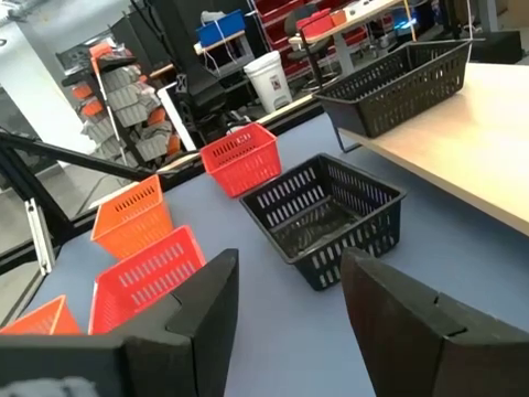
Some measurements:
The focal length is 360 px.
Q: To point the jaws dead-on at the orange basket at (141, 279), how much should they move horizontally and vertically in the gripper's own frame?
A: It's 0.134 m to the left and 0.161 m down.
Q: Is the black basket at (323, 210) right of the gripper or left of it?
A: Right, as far as I can tell.
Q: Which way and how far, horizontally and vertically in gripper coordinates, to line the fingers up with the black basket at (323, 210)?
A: In gripper coordinates, pointing the fingers straight at the black basket at (323, 210) calls for a shift of 0.067 m to the right and 0.097 m down.
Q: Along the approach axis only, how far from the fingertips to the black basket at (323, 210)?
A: That'd be 0.282 m.
